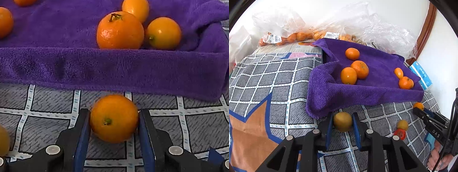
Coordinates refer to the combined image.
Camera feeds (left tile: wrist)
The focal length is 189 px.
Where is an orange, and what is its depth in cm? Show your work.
Pixel: (113, 119)
Endpoints: (114, 93), (114, 143)
Size in the image = 143 - 93 = 50 px
True size ≈ 3.0 cm
Depth = focal length · true size / size in the image = 189 · 3.0 / 50 = 11.3 cm
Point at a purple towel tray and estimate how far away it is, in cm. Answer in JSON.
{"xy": [76, 69], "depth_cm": 14.3}
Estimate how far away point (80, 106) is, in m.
0.149
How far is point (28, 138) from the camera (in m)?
0.125
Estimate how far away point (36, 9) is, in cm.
24.4
